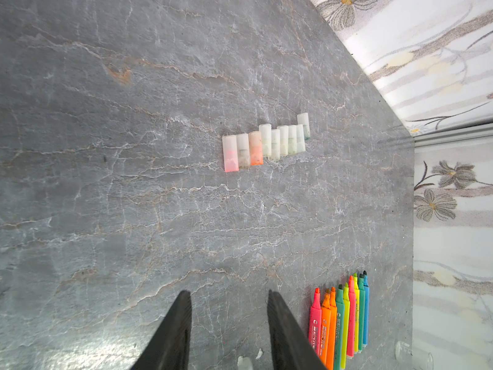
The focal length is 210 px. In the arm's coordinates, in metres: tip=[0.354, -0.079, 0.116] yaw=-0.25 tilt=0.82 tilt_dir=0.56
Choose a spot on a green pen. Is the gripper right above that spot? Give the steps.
Green pen: at (360, 278)
Going straight down, the gripper lands at: (154, 256)
Offset right in the image ~ 0.381 m
Offset up in the image ~ -0.089 m
Image right, in the arm's axes = (cos(yaw), sin(yaw)) = (cos(-0.25), sin(-0.25)) = (0.969, -0.247)
Image up, in the arm's axes = (-sin(yaw), cos(yaw)) = (0.247, 0.969)
Move = offset right * image right + offset up * image up = 0.381 * (0.969, -0.247) + (-0.089) * (0.247, 0.969) = (0.347, -0.180) m
Goal = tip + move = (0.354, -0.079) + (0.347, -0.180) = (0.701, -0.259) m
Length of the move = sqrt(0.347**2 + (-0.180)**2) = 0.391 m
Lined up (within 0.02 m)? 0.391 >= 0.02, so no
